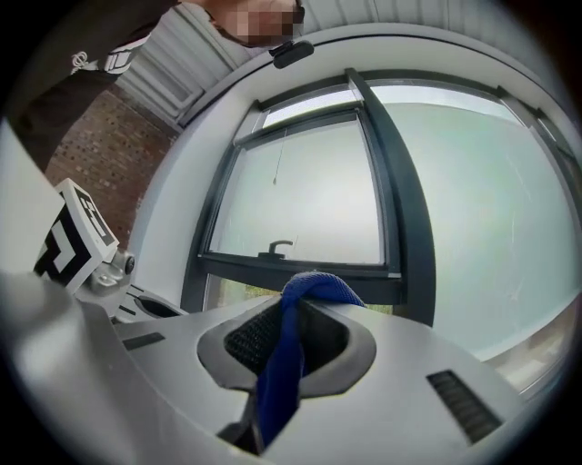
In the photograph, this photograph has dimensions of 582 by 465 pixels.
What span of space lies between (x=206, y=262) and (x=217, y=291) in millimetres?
216

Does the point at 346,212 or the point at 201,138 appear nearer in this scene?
the point at 346,212

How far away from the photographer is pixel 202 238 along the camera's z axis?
66.3 centimetres

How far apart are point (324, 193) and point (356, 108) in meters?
0.536

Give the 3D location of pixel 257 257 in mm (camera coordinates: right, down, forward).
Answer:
(-135, 118, 527)

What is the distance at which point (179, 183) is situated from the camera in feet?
1.926

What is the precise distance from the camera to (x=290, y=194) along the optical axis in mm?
608

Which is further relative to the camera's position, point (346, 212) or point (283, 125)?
point (283, 125)

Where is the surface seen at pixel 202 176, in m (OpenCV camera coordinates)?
(-0.541, -0.310, 0.712)

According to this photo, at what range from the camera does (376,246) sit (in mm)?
404

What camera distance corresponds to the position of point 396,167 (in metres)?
0.345

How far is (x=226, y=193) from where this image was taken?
76.4 cm

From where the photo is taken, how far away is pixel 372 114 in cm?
46.3

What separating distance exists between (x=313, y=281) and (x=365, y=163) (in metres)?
0.598

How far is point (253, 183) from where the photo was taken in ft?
2.424

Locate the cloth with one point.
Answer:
[291, 355]

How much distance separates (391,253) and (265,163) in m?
0.767

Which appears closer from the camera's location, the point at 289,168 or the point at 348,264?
the point at 348,264
